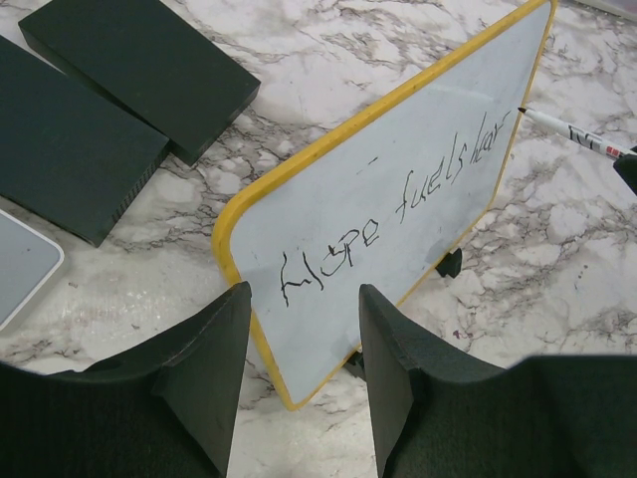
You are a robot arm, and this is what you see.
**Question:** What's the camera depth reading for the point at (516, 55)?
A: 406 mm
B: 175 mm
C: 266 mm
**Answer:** C: 266 mm

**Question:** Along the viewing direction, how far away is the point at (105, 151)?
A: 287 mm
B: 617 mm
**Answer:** A: 287 mm

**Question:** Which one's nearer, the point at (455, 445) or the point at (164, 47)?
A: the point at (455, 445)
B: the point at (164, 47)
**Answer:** A: the point at (455, 445)

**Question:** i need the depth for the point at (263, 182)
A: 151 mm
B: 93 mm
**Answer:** A: 151 mm

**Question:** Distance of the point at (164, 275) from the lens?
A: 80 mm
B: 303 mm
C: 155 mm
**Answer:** B: 303 mm

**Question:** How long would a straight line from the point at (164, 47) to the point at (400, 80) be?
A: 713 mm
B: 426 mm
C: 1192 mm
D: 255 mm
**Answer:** D: 255 mm

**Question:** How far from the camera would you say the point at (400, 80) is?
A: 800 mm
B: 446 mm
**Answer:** B: 446 mm

